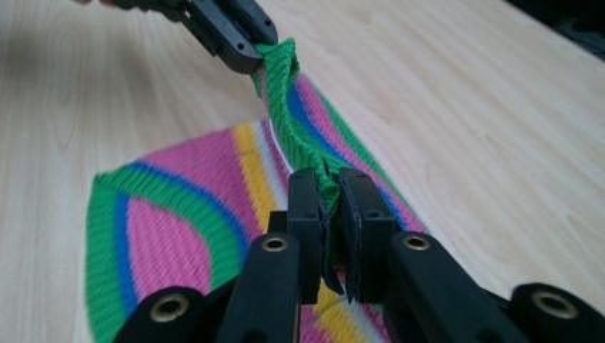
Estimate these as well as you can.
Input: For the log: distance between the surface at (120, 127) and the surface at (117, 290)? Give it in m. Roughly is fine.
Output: 0.12m
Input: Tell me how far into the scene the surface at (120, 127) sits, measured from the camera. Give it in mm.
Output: 230mm
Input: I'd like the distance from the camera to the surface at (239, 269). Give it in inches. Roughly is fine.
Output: 7in
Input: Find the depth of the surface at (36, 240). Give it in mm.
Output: 178mm
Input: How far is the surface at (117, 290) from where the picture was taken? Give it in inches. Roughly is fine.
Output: 6in
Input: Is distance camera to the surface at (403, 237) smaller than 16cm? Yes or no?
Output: yes
